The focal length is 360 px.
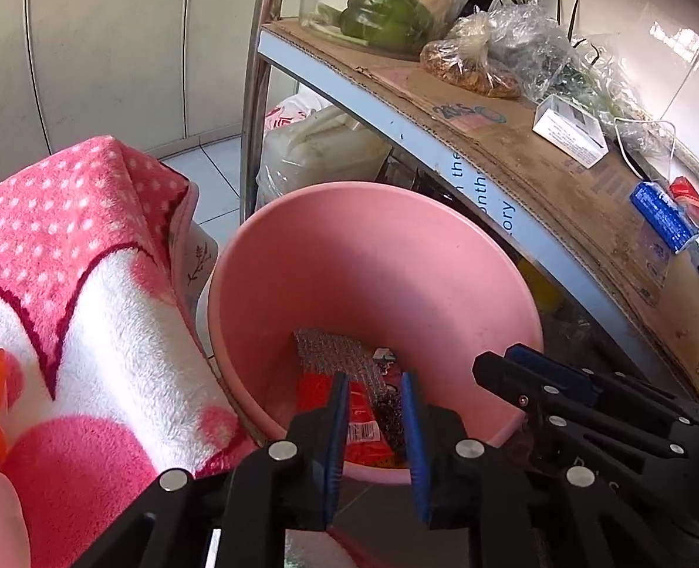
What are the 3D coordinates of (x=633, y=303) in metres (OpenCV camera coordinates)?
(0.191, 0.012, 0.190)

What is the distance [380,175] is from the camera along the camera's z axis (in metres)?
0.585

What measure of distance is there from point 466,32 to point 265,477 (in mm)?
425

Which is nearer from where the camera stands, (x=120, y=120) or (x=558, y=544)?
(x=558, y=544)

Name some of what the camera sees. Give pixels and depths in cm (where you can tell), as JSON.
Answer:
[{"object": "red snack bag", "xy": [360, 413], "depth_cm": 29.1}, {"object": "white box", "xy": [569, 128], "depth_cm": 26.0}, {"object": "pink bucket", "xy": [381, 257], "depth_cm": 33.7}, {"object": "pink dotted towel", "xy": [58, 275]}]

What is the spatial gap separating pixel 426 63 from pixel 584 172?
0.198m

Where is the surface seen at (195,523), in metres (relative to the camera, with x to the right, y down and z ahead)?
(-0.035, 0.052, 0.062)

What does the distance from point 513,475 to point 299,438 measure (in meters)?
0.053

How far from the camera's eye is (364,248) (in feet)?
1.079

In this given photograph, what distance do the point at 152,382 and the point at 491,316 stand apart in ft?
0.832

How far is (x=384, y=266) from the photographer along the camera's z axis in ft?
1.130

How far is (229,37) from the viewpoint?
0.763 m

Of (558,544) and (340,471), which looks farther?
(340,471)

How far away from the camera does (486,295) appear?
29.0 centimetres

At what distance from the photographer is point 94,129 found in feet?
2.274

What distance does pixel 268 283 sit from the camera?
27.8 centimetres

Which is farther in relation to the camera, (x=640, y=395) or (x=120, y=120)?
(x=120, y=120)

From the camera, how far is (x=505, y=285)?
267 mm
